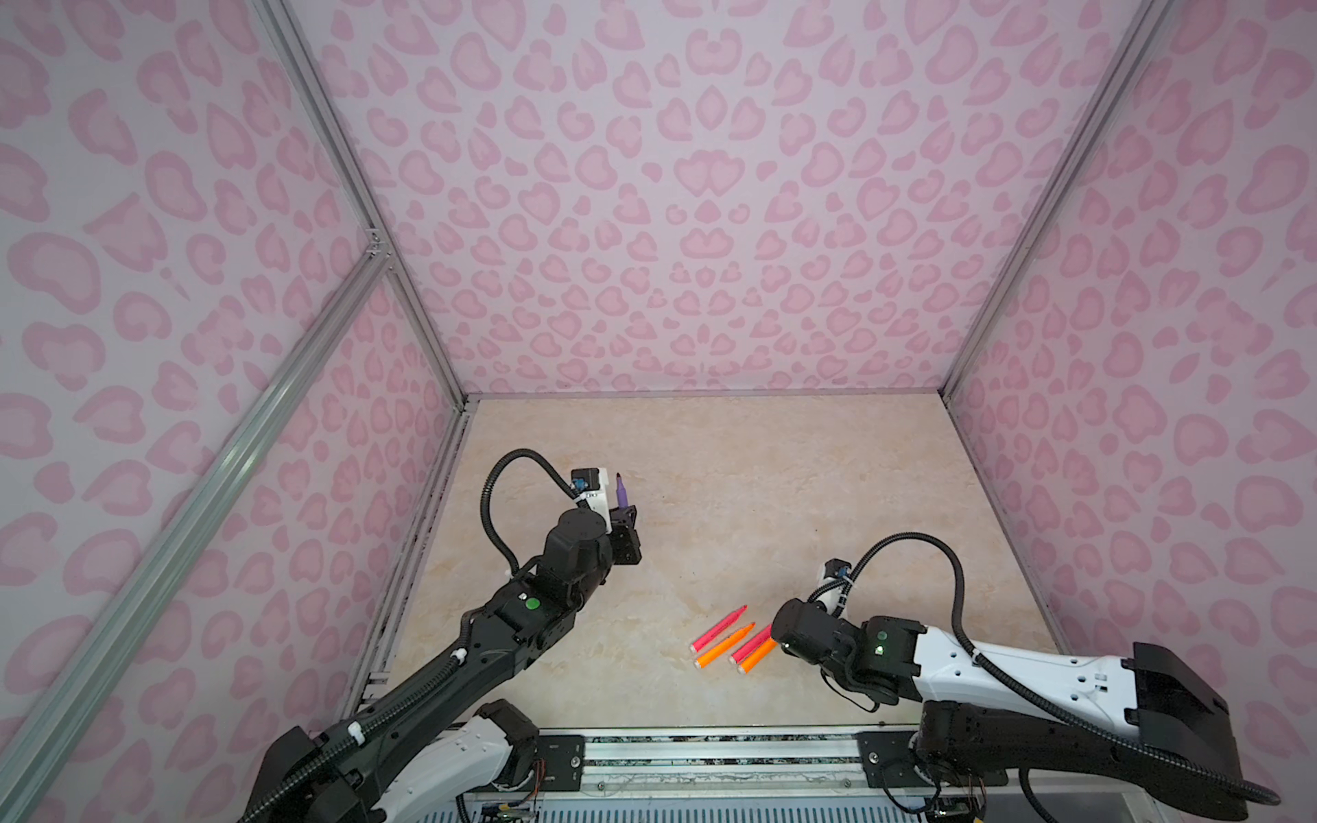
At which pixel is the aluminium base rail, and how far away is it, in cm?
(654, 777), 73.9 cm
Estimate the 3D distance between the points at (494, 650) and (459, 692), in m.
0.046
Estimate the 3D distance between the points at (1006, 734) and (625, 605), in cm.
56.8
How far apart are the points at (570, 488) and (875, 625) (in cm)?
40.4
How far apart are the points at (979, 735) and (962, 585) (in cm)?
17.5
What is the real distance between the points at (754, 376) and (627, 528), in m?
0.658
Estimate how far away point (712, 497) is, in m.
1.047
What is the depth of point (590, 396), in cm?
124.1
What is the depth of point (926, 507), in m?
1.035
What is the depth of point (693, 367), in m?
1.217
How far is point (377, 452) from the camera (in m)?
0.967
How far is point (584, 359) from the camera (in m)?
1.191
